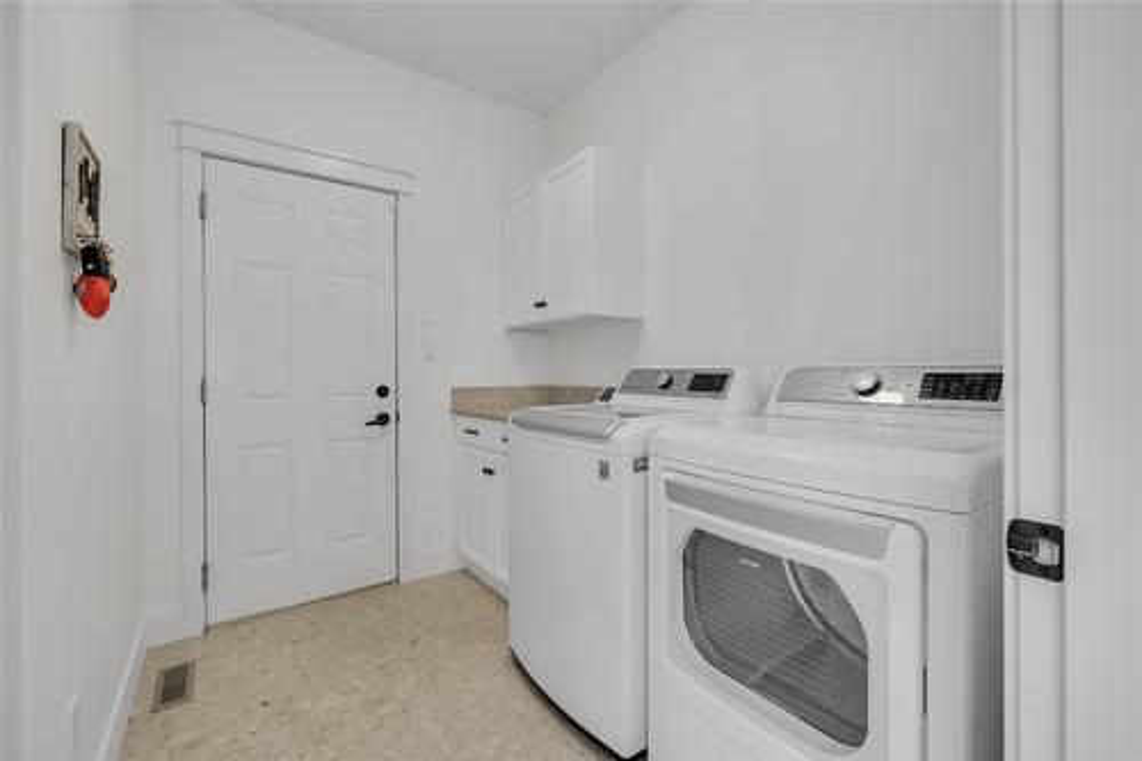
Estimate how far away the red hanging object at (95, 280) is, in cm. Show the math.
Edges: (103, 242), (89, 318)
Actual size ≈ 16.6 cm
Size in pixels = √((103 − 89)² + (318 − 242)²) = 77 px
Focal length ≈ 520 px
Distance from the camera = focal length × actual size / size in pixels = 520 × 16.6 / 77 = 112.1 cm
